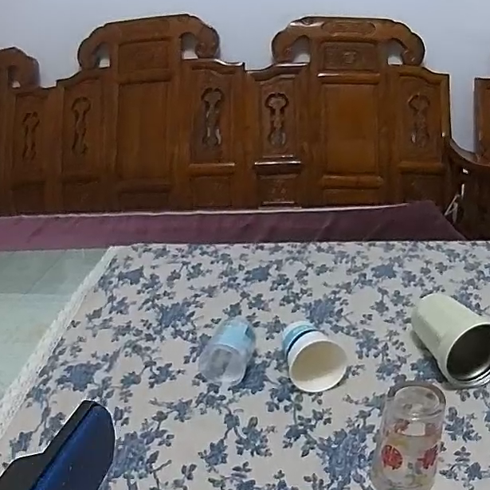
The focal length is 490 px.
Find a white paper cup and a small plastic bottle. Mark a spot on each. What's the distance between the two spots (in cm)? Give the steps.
White paper cup: pixel (314, 361), depth: about 58.4 cm
Small plastic bottle: pixel (225, 357), depth: about 58.7 cm
Offset in the image plane: about 10.8 cm
Depth offset = 58.7 - 58.4 = 0.3 cm
Total distance = sqrt(offset in the image plane^2 + depth offset^2) = sqrt(10.8^2 + 0.3^2) = 10.8 cm
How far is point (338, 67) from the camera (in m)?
1.594
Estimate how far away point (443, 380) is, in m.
0.605
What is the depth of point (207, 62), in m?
1.574
